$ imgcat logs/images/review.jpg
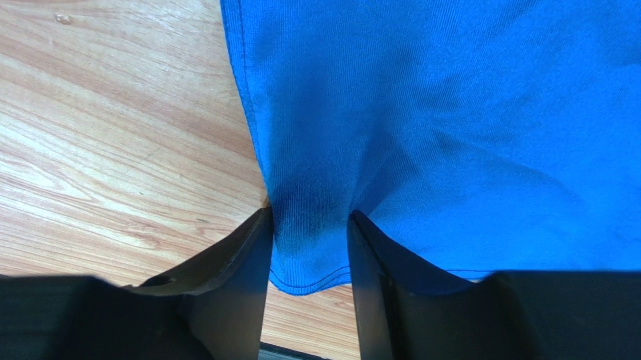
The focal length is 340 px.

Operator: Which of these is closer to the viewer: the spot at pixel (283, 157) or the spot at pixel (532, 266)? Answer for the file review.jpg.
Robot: the spot at pixel (283, 157)
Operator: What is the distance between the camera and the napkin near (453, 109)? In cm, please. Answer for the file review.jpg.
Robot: around 12.3 cm
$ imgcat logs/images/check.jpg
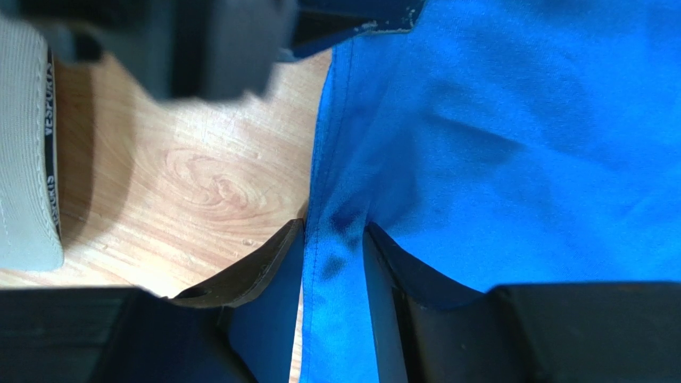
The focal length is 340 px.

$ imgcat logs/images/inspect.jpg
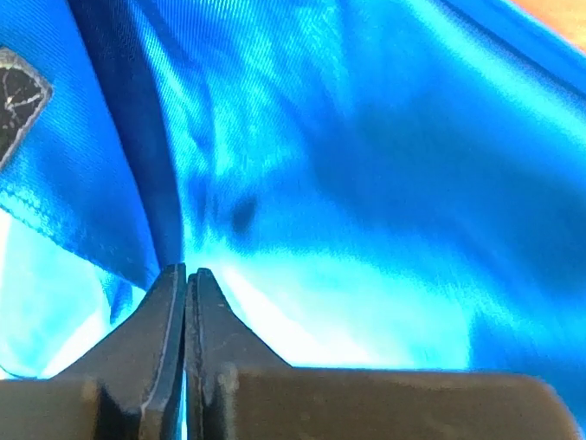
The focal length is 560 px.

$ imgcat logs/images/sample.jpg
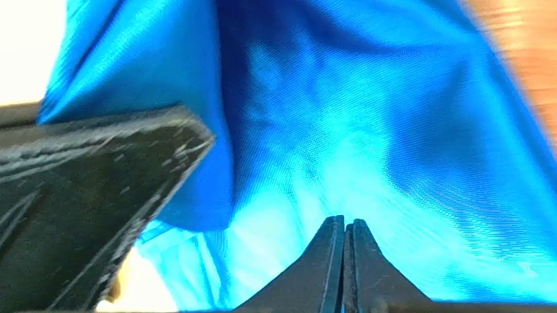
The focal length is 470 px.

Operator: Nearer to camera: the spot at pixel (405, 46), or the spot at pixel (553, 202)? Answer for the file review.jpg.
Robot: the spot at pixel (405, 46)
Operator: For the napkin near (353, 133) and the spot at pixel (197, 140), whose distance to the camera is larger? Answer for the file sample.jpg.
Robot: the napkin near (353, 133)
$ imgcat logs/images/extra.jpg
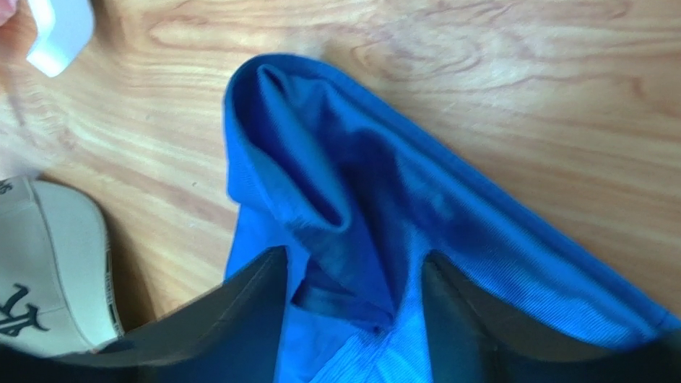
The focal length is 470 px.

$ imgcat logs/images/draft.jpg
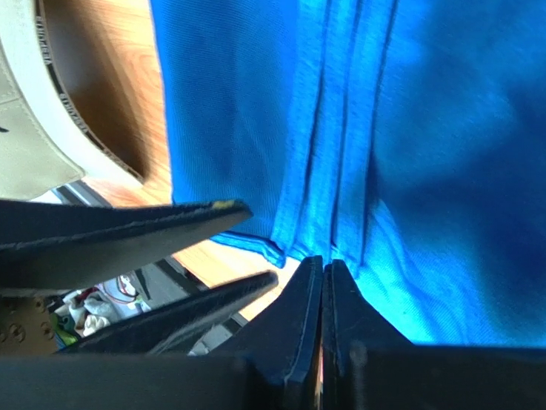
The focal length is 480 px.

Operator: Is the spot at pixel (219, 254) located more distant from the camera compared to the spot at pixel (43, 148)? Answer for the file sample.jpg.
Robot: yes
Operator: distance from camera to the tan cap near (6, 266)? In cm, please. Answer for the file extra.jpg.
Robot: around 37.1 cm
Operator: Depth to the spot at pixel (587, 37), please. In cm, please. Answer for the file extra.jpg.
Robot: around 11.5 cm
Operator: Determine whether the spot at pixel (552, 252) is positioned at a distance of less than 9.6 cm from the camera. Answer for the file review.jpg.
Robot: no
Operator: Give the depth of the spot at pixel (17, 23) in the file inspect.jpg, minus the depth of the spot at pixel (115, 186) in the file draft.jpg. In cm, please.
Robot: -31.2 cm
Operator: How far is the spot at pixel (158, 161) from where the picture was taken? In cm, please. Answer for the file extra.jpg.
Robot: around 27.4 cm
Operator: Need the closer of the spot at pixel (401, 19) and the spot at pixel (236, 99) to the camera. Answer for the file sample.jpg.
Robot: the spot at pixel (401, 19)
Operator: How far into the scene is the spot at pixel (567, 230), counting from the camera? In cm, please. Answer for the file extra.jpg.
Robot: around 13.4 cm
